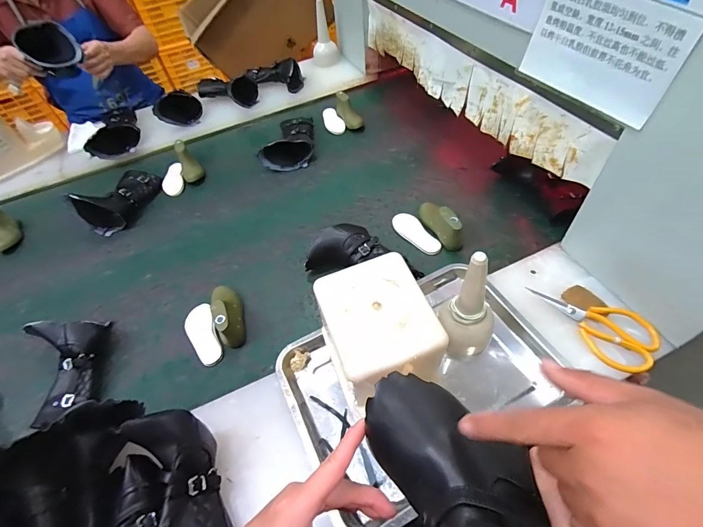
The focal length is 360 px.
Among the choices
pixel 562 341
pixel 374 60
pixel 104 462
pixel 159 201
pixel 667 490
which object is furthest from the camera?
pixel 374 60

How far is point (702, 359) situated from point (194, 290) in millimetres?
1593

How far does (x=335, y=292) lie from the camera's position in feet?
1.51

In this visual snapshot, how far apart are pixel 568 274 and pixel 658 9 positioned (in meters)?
0.39

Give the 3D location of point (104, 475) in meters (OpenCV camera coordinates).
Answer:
(-0.348, 0.299, 0.504)

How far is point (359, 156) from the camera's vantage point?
3.324ft

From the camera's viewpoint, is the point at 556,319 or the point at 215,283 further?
the point at 215,283

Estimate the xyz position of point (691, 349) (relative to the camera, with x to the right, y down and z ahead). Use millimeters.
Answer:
(1156, 292, 1215)

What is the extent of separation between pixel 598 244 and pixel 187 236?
0.86 metres

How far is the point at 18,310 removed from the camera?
29.94 inches

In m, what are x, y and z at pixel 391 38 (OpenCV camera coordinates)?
(0.109, -0.621, 0.986)

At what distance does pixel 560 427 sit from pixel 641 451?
0.04m

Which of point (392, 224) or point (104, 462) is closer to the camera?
point (104, 462)

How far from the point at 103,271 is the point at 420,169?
0.81 metres

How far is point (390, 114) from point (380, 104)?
5.6cm

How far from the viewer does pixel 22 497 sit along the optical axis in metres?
0.39

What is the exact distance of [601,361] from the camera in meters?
0.55

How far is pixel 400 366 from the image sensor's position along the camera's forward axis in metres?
0.41

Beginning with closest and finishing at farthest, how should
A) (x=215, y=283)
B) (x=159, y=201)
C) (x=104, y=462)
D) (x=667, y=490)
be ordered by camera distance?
(x=667, y=490) → (x=104, y=462) → (x=215, y=283) → (x=159, y=201)

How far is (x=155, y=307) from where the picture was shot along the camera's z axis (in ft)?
2.45

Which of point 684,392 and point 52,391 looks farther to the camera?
point 684,392

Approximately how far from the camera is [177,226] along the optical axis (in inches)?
35.15

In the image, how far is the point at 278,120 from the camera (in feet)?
3.76
